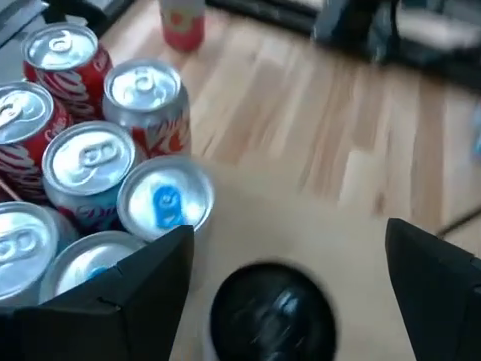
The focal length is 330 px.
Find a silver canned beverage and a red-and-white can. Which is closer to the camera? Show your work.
Silver canned beverage: pixel (146, 100), depth: about 23.0 cm
Red-and-white can: pixel (15, 118), depth: about 20.8 cm
Depths: 20.8 < 23.0
Closer: red-and-white can
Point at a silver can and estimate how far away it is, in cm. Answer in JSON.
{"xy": [101, 249], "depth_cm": 16.3}
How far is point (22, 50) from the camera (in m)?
0.238
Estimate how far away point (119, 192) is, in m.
0.179
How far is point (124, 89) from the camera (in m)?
0.233
